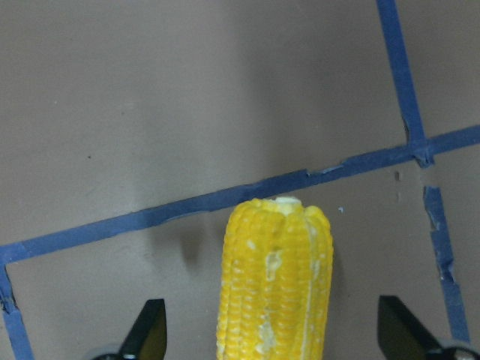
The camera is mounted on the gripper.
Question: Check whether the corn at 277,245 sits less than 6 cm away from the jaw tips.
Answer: yes

